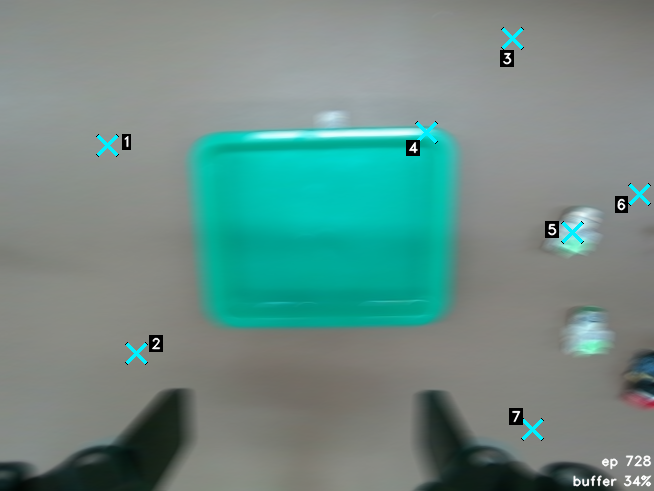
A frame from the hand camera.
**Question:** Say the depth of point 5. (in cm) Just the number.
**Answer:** 52.3

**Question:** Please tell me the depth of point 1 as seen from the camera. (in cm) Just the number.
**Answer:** 53.3

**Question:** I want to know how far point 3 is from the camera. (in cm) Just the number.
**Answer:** 49.4

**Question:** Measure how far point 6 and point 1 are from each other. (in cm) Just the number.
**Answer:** 72.6

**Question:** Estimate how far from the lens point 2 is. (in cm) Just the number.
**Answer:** 60.0

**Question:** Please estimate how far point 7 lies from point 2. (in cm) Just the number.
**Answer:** 62.6

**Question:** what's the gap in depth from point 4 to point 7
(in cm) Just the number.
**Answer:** 12.2

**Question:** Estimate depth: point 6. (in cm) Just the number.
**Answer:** 53.5

